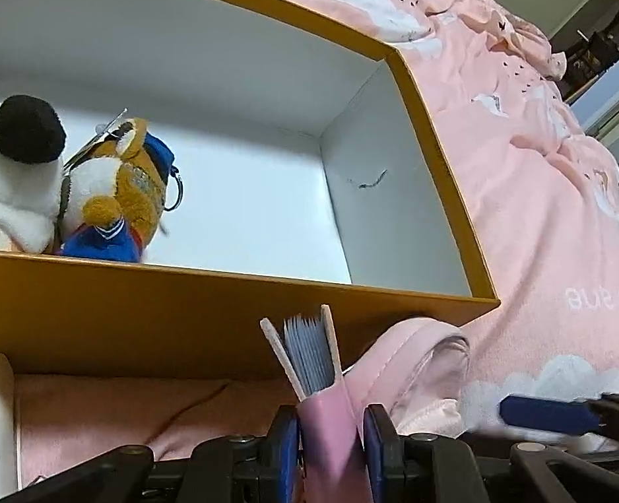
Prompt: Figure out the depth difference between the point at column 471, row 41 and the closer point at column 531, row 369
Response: About 65.6 cm.

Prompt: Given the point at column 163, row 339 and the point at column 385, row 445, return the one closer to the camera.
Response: The point at column 385, row 445.

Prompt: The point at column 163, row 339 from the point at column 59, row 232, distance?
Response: About 7.5 cm.

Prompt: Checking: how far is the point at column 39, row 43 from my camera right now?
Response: About 26.2 cm.

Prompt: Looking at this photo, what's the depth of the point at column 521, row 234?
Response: About 34.4 cm.

